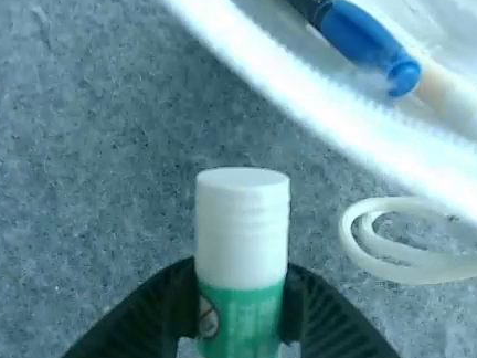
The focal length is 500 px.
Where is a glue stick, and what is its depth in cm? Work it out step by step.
Location: (241, 202)
Opposite edges: (199, 306), (281, 306)
Span in the image = 281 - 199 = 82 px
Physical span ≈ 1.8 cm
Distance from the camera = focal length · physical span / span in the image = 500 · 1.8 / 82 = 11.0 cm
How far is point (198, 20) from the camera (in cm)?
24.7
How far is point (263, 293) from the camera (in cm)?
10.6
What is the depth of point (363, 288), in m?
0.23
